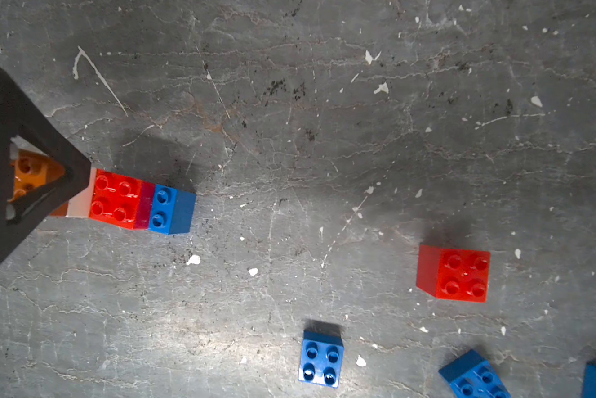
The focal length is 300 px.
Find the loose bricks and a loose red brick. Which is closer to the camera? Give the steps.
Loose bricks: pixel (322, 358), depth ≈ 23.0 cm
Loose red brick: pixel (454, 274), depth ≈ 19.9 cm
Depths: 19.9 < 23.0
Closer: loose red brick
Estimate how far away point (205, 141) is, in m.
0.249
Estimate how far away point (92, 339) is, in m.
0.269
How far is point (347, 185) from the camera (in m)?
0.240
